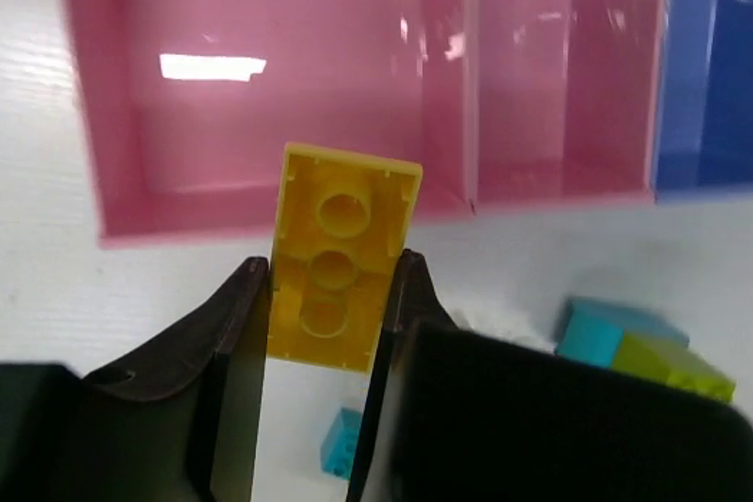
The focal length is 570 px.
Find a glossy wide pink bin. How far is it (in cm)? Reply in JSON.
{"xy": [263, 3], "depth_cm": 26.9}
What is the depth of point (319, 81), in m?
0.279
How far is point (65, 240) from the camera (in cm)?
29.5
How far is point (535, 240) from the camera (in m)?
0.306
